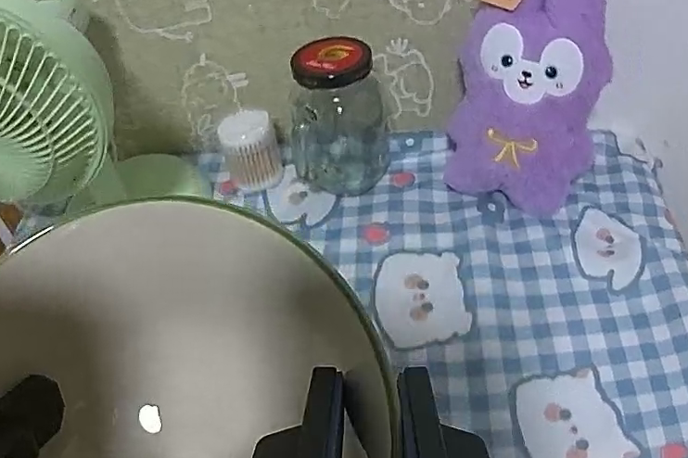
Width-wise, the jar comes in at 9 cm.
Of the jar and the plate @ (182, 325), the one sitting further away is the jar.
The estimated depth of the purple plush toy from the camera is 45 cm.
The longest visible dimension of the jar is 15 cm.
